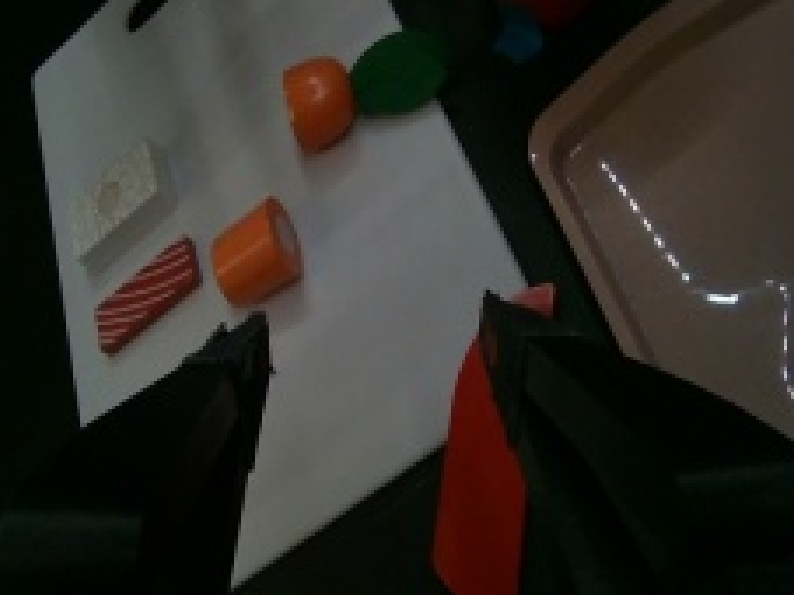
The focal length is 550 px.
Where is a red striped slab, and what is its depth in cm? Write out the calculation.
Pixel: (145, 295)
Endpoints: (99, 335), (194, 258)
Apparent size = √((194 - 99)² + (335 - 258)²) = 122 px
Real size ≈ 7.6 cm
Depth = focal length × real size / apparent size = 550 × 7.6 / 122 = 34.3 cm
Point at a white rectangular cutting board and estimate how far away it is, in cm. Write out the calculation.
Pixel: (232, 29)
Endpoints: (64, 300), (442, 117)
Apparent size = √((442 - 64)² + (300 - 117)²) = 420 px
Real size ≈ 28.5 cm
Depth = focal length × real size / apparent size = 550 × 28.5 / 420 = 37.3 cm
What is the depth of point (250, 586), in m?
0.29
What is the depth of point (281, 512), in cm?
29.4
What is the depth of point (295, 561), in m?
0.28
